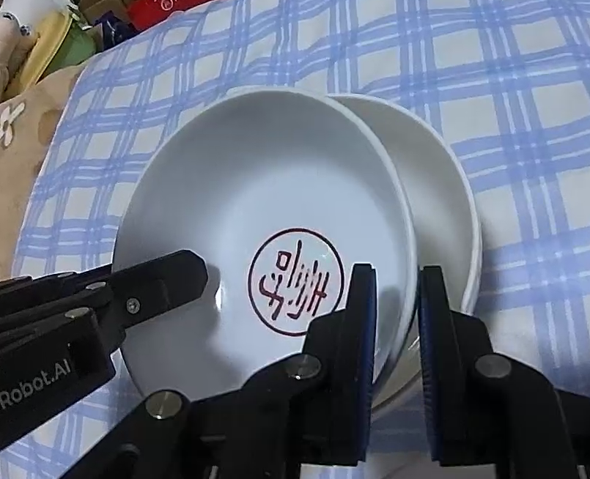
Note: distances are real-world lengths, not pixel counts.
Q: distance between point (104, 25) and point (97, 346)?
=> Roughly 100.3 centimeters.
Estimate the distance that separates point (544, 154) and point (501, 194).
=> Close to 3.0 centimeters.
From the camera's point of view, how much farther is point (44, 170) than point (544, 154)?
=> 20.9 centimeters farther.
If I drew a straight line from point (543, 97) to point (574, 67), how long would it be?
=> 3.0 centimeters or so.
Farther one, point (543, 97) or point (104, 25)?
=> That's point (104, 25).
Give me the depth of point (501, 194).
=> Approximately 18.9 centimeters.
